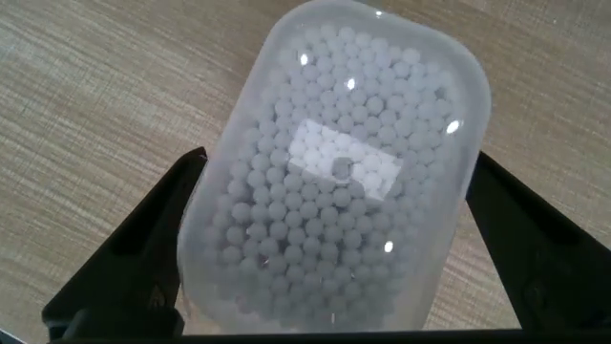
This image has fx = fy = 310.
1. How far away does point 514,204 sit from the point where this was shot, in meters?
It's about 0.084 meters away.
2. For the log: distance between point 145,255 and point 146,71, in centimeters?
13.0 centimeters or so.
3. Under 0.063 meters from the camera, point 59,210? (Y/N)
N
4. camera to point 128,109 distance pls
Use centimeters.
Point 128,109 sits about 16.5 centimeters away.
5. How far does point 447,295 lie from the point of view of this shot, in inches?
6.0 inches or so.
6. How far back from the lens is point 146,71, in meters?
Around 0.168 meters.
